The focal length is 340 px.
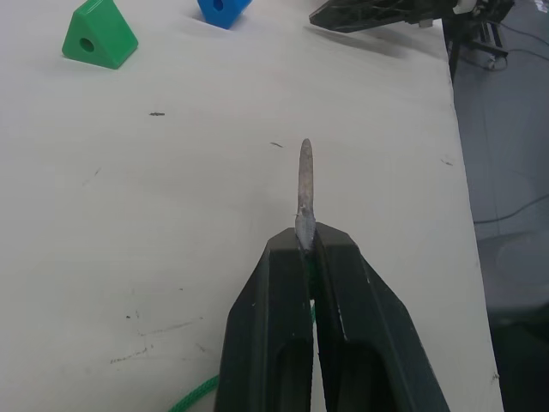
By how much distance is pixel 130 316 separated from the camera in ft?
0.361

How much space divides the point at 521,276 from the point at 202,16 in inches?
14.32

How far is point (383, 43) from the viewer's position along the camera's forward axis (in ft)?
0.885

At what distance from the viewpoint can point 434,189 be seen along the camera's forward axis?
174mm

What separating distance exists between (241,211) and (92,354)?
0.073 meters

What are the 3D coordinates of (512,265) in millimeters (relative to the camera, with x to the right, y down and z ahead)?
(234, 61, 326)

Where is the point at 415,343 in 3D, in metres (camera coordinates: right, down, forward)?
(0.026, 0.025, 0.061)

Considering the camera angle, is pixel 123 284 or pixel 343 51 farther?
pixel 343 51

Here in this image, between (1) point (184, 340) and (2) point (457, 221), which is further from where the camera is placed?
(2) point (457, 221)

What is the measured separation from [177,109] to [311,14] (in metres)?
0.153

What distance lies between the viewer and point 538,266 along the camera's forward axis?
31.2 centimetres

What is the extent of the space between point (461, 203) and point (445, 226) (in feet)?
0.070

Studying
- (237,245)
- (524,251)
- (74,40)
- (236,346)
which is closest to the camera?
(236,346)

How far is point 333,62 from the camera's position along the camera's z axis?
0.780 ft

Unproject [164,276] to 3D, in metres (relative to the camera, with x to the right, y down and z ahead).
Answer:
(-0.039, 0.026, 0.120)

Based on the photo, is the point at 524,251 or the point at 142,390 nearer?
the point at 142,390

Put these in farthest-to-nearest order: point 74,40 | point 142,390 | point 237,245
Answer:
point 74,40 → point 237,245 → point 142,390

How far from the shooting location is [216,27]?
0.239m

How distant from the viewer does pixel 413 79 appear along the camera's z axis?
0.243 meters

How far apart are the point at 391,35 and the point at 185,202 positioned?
0.790ft

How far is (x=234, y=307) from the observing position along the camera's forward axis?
6.9 centimetres

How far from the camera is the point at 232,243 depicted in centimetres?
13.3

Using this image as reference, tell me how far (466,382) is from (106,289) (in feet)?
0.419
